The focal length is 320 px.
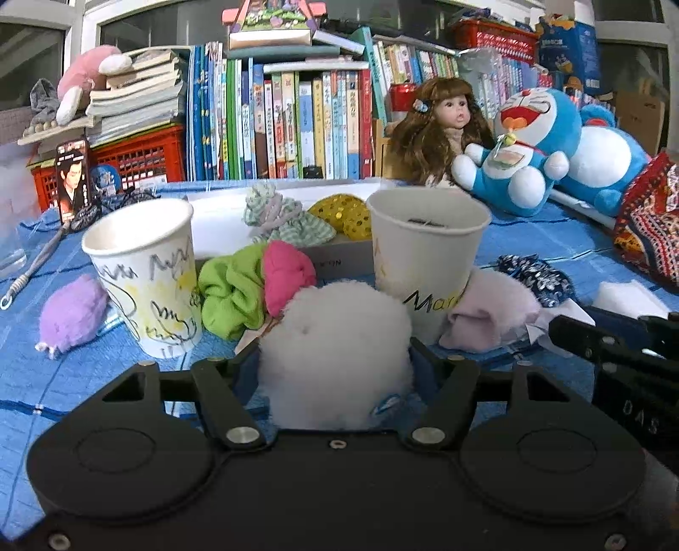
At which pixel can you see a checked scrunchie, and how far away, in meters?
[284, 216], 0.298 meters

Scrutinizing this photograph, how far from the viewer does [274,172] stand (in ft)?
1.968

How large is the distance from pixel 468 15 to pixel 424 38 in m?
0.152

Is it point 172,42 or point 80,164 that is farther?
point 172,42

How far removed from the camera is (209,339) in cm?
20.3

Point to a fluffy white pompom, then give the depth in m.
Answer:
(335, 343), 0.127 m

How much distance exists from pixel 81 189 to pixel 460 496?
642 millimetres

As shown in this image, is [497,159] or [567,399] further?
[497,159]

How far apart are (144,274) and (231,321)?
63 mm

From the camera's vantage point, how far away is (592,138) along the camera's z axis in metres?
0.371

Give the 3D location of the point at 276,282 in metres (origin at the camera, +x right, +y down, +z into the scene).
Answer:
(-0.036, 0.009, 0.187)

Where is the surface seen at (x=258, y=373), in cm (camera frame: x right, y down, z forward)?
(-3.3, 4.5, 12.5)

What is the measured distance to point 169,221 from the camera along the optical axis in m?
0.189

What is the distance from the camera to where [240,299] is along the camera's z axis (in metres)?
0.194

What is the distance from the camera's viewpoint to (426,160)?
516 mm

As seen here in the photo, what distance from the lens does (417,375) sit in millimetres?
122

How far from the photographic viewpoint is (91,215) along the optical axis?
412 millimetres

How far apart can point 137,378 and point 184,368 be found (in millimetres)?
111

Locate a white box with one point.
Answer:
(221,221)

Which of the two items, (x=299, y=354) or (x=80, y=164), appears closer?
(x=299, y=354)
